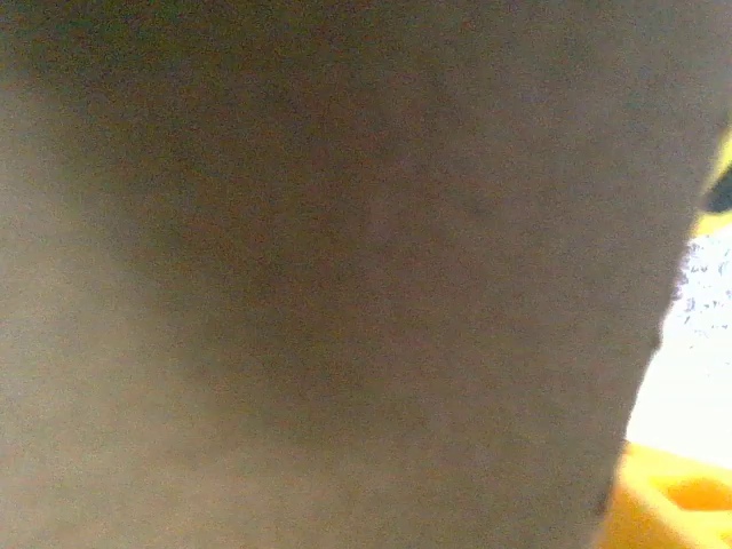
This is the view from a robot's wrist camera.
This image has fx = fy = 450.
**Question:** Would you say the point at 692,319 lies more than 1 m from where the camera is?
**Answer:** no

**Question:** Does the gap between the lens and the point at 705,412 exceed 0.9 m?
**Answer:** no

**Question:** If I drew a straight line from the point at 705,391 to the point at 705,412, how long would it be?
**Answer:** 0.021 m

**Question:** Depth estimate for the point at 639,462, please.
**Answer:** 0.075 m

